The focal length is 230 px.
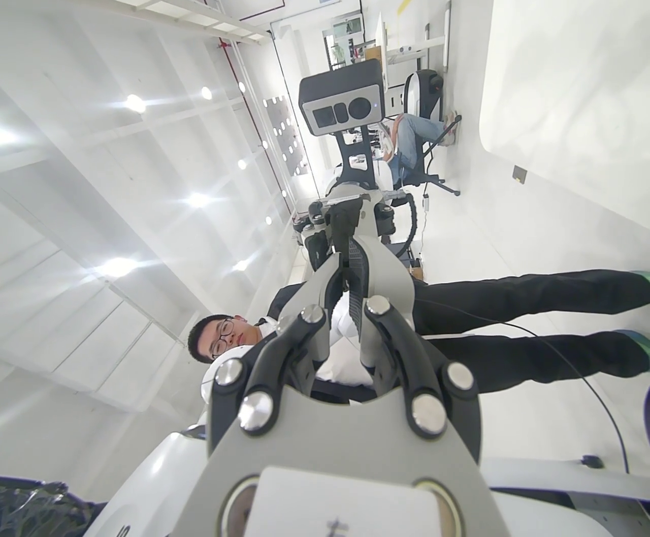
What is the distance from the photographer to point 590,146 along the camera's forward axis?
0.212 metres

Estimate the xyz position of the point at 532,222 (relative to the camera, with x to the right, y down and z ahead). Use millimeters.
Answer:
(1138, -173, 1366)

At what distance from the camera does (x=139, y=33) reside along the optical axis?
3807mm

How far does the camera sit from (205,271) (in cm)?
428.1

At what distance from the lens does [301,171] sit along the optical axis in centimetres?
676.9

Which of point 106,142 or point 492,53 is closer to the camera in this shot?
point 492,53

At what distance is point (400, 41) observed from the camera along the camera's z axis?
140.30 inches

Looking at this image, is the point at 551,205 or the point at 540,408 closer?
the point at 551,205

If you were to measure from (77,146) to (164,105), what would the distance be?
1649 mm

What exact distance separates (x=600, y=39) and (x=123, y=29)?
609.7 cm

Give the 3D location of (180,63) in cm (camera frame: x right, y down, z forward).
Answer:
(-314.0, -358.3, 433.3)

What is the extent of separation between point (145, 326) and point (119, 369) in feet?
2.027

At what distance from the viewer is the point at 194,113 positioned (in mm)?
4426

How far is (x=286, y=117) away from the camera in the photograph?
6185mm

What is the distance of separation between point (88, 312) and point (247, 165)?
3.914m

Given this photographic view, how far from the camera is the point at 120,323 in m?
3.397

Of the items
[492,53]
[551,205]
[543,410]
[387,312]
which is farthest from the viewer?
[543,410]

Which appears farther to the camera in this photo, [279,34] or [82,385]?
[279,34]

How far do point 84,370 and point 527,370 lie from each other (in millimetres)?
4797

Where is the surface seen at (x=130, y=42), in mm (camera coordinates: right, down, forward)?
(-3495, -3400, 3666)

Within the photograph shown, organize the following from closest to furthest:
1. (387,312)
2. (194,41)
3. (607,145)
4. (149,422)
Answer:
(387,312) → (607,145) → (149,422) → (194,41)

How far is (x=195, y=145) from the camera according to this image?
14.409 feet

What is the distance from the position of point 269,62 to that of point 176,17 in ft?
6.147
